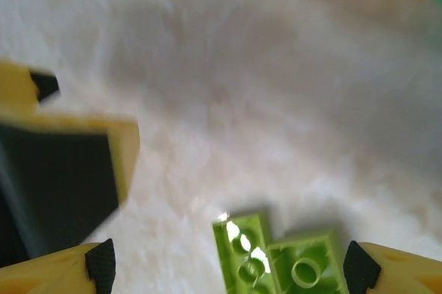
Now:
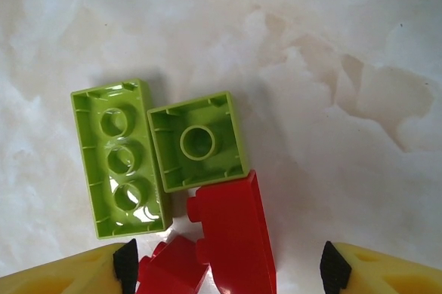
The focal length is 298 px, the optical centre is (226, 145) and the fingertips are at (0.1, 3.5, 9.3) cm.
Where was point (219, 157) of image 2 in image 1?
[323, 283]
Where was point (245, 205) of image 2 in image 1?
out of view
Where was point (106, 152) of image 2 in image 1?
[237, 266]
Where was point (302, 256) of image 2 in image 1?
out of view
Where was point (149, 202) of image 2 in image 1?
out of view
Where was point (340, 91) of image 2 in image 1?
[432, 223]
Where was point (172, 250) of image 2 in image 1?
out of view
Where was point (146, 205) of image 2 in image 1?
out of view
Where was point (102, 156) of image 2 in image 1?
[234, 267]
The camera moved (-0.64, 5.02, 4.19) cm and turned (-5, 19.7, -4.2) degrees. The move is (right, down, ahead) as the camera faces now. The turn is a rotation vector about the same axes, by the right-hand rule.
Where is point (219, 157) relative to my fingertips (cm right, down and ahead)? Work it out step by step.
In image 1: (323, 283)
Lens distortion: small
Corrected for the turn = (323, 283) rotated by (5, -19.7, 4.2) degrees = (207, 250)
Parallax in y = 250 - 157 = 93 px
Pixels from centre = 250 - 145 = 105 px
Depth = (focal length * move down - pixels from centre * move ahead) / parallax = (298 * 5.02 - 105 * 4.19) / 93 = (1495.96 - 439.95) / 93 = 1056.01 / 93 = 11.4 cm
Right of the camera = (x - centre x) * depth / focal length = (219 - 226) * 11.4 / 298 = -0.3 cm
Down from the camera = (y - centre y) * depth / focal length = (157 - 145) * 11.4 / 298 = 0.5 cm
Offset = (right, down, depth) - fingertips = (-0.3, 0.5, 11.4) - (0.1, 3.5, 9.3) = (-0.4, -3.0, 2.1) cm
Between the fingers? no
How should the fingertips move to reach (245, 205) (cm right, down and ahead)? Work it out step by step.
In image 1: out of view, so can't triangulate
Depth ~ 9.9 cm
Right of the camera = (x - centre x) * depth / focal length = (245 - 226) * 9.9 / 298 = 0.6 cm
Down from the camera = (y - centre y) * depth / focal length = (205 - 145) * 9.9 / 298 = 2.0 cm
Offset = (right, down, depth) - fingertips = (0.6, 2.0, 9.9) - (0.1, 3.5, 9.3) = (0.5, -1.5, 0.6) cm
Between the fingers? maybe
